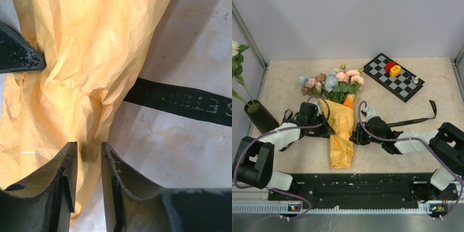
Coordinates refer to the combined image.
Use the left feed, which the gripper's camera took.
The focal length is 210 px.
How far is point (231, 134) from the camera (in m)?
0.134
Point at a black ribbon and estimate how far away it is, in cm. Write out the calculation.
Pixel: (216, 109)
Edges: (210, 122), (216, 94)
Apparent size = √((216 - 210)² + (122 - 94)²) = 29 px
Actual size ≈ 1.8 cm
Depth = focal length · actual size / apparent size = 210 · 1.8 / 29 = 13.0 cm
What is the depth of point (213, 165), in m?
0.140
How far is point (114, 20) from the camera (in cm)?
12.9
